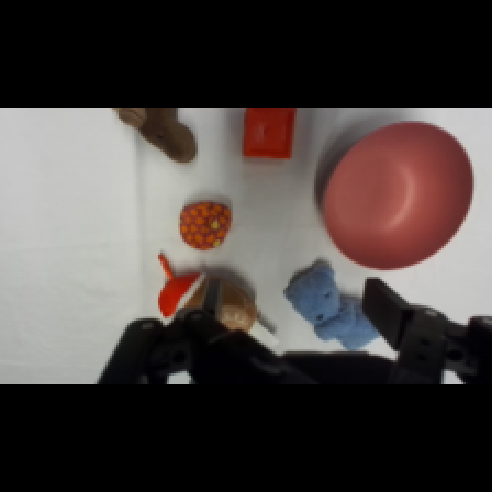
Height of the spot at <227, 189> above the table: 0.0 centimetres
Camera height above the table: 37.6 centimetres
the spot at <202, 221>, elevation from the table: 4.3 centimetres
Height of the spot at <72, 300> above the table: 0.0 centimetres
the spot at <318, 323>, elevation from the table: 3.9 centimetres
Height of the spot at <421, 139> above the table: 4.3 centimetres
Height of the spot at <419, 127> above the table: 5.8 centimetres
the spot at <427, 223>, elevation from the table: 3.4 centimetres
